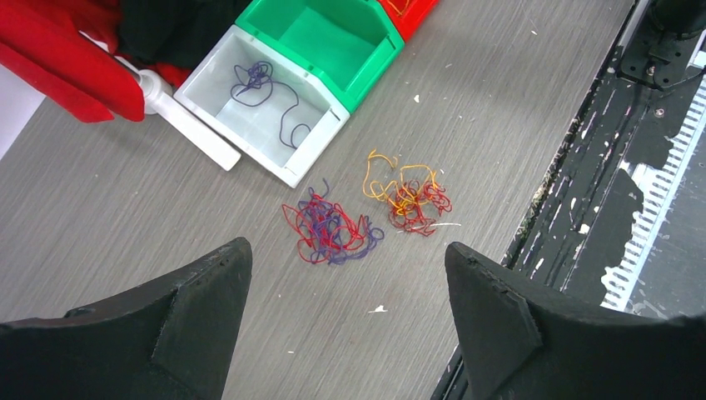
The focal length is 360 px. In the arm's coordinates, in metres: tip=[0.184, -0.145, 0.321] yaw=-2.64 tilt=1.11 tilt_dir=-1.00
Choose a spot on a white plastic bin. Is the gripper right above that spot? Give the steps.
White plastic bin: at (246, 124)
Spot straight below the gripper: (383, 273)
Error right in the picture ≈ -0.189 m
Error up in the picture ≈ 0.205 m
Picture right, in the arm's axes = (cos(yaw), sin(yaw)) = (cos(-2.64), sin(-2.64)) = (-0.877, -0.481)
Picture up, in the arm's axes = (-sin(yaw), cos(yaw)) = (0.481, -0.877)
Move = error right × picture right + error up × picture up = -0.189 × (-0.877, -0.481) + 0.205 × (0.481, -0.877) = (0.264, -0.089) m
Target = tip + move = (0.184, -0.145) + (0.264, -0.089) = (0.448, -0.234) m
Distance to move = √(0.264² + (-0.089)²) = 0.279 m
Lined up (within 0.02 m)? 0.279 ≥ 0.02, so no
